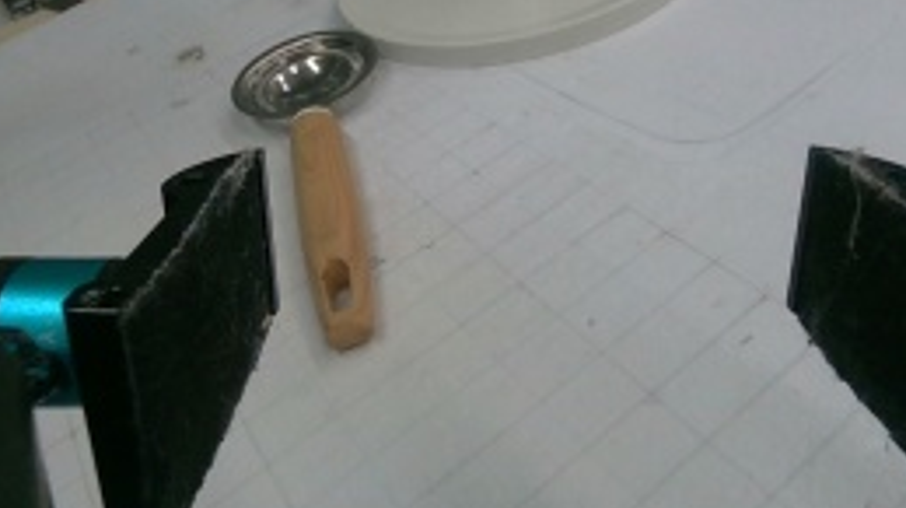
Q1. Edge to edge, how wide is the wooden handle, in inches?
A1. 0.8 in

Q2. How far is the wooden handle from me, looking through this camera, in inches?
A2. I'd say 10.4 in.

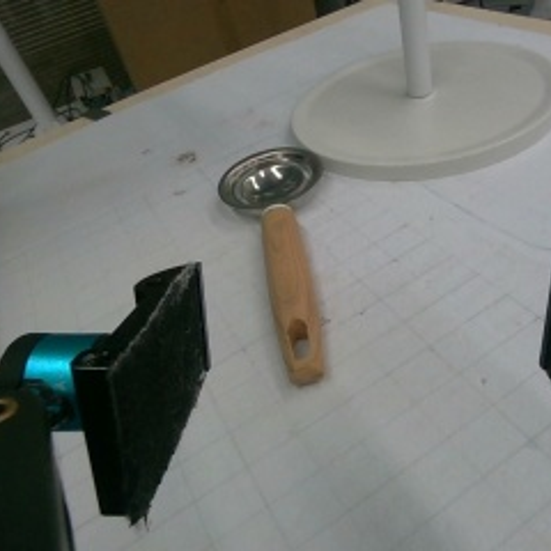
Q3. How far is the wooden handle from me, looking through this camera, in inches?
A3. I'd say 10.2 in.

